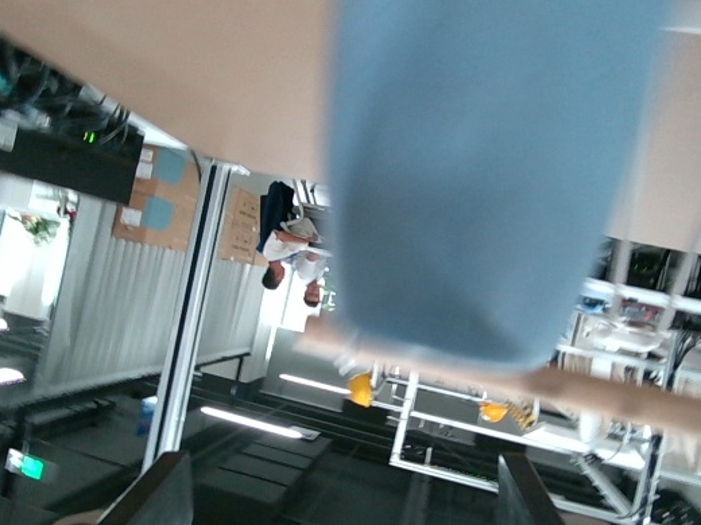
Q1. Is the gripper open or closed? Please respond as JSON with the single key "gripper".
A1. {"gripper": "open"}

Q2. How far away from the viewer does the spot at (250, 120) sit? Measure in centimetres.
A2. 59.7

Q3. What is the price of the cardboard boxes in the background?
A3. The photo cannot show that.

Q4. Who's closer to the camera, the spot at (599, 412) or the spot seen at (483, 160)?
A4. spot seen at (483, 160)

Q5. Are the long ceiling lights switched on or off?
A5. The long ceiling lights are switched on.

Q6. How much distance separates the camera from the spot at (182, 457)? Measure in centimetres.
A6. 14.3

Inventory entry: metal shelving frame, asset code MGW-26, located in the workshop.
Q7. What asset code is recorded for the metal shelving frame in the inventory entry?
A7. The recorded asset code is MGW-26.

